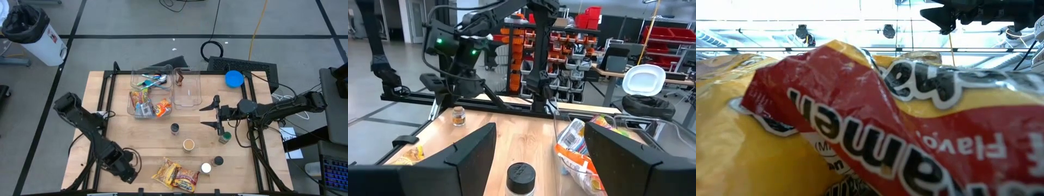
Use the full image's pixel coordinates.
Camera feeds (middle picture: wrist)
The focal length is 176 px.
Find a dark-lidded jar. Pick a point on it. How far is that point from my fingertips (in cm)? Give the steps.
Where the fingertips would meet: pixel (540, 129), depth ≈ 10.9 cm
Dark-lidded jar: pixel (521, 177), depth ≈ 26.0 cm
Ahead = object depth - fingertip depth = 26.0 - 10.9 = 15.1 cm
Right of the fingertips ≈ -1.3 cm
Down from the fingertips ≈ 9.7 cm
Total distance = sqrt(ahead^2 + right^2 + down^2) = sqrt(15.1^2 + (-1.3)^2 + 9.7^2) = 18.0 cm
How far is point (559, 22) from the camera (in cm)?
216.3
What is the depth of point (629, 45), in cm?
206.5
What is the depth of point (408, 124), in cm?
217.9
